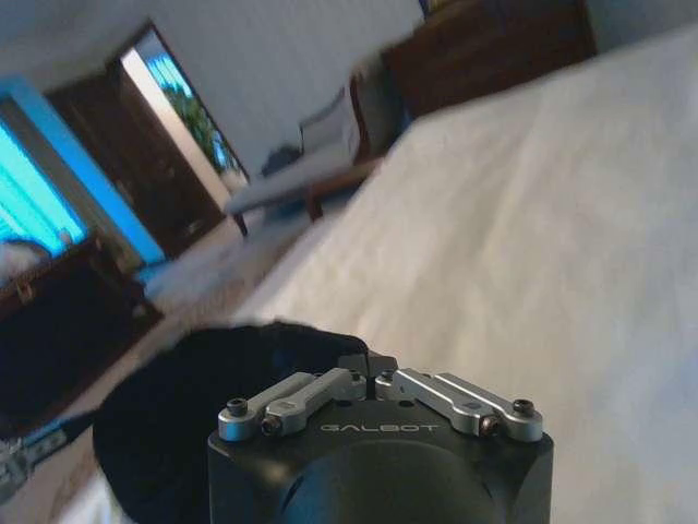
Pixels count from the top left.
**What is the range offset of point (133, 116) behind point (317, 104), in meters? Round it. Number only.**
0.8

**How far from the camera would you say point (149, 36) is, in meters? Round it. Number only.**
4.0

**between point (239, 102) and point (494, 157) which is further from camera**
point (239, 102)

